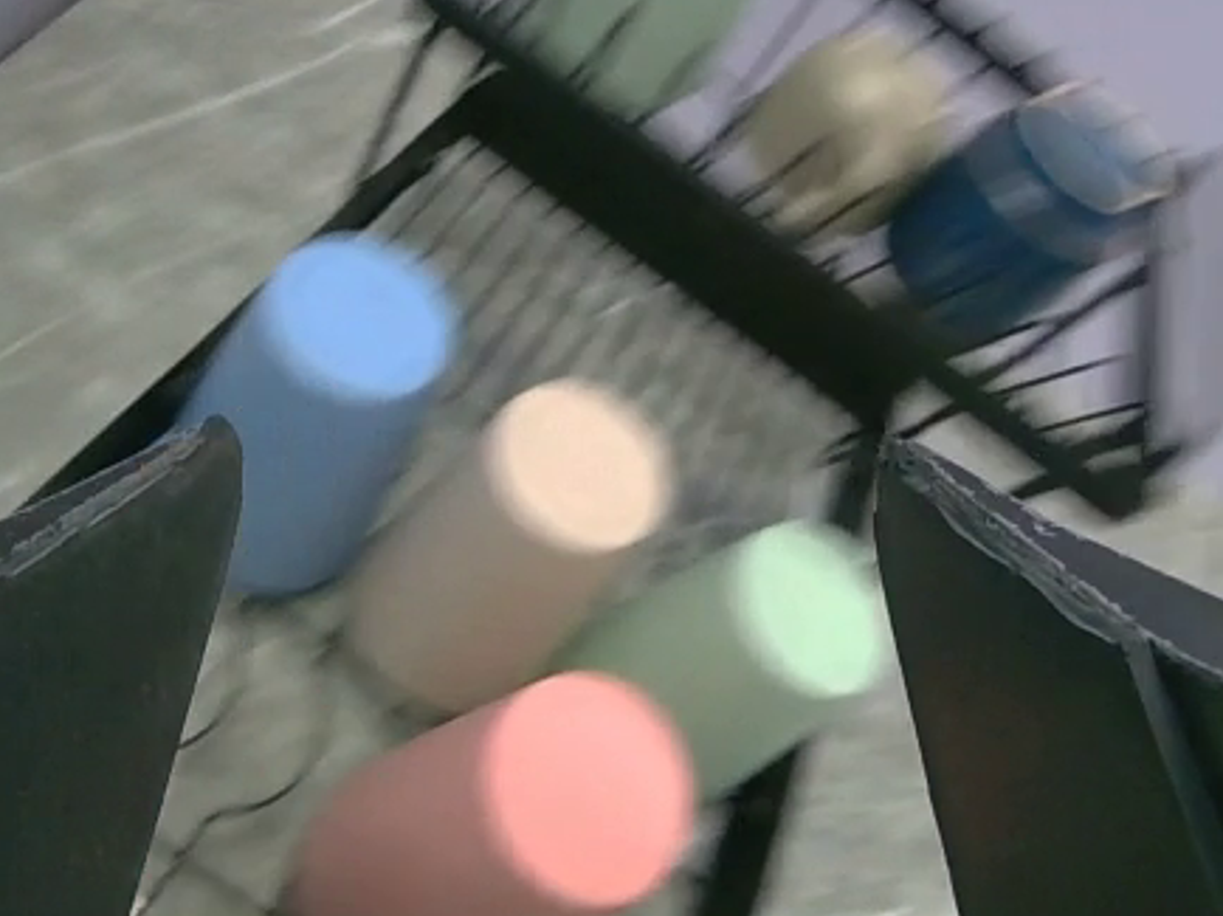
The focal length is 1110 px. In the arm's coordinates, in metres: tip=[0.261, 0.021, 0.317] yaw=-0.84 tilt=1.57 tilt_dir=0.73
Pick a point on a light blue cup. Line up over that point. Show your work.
Light blue cup: pixel (325, 376)
Where the gripper would land: (158, 908)
Error right in the image ≈ -0.006 m (measured in the arm's xy plane; from this camera angle, the point appears right of the landing spot)
Error up in the image ≈ 0.114 m
Image right, in the arm's axes = (cos(yaw), sin(yaw)) = (cos(-0.84), sin(-0.84)) = (0.667, -0.745)
Image up, in the arm's axes = (-sin(yaw), cos(yaw)) = (0.745, 0.667)
Move = error right * image right + error up * image up = -0.006 * (0.667, -0.745) + 0.114 * (0.745, 0.667) = (0.081, 0.081) m
Target = tip + move = (0.261, 0.021) + (0.081, 0.081) = (0.342, 0.102) m
Length of the move = sqrt(0.081^2 + 0.081^2) = 0.115 m
Lined up already (within 0.02 m)? 0.115 >= 0.02, so no
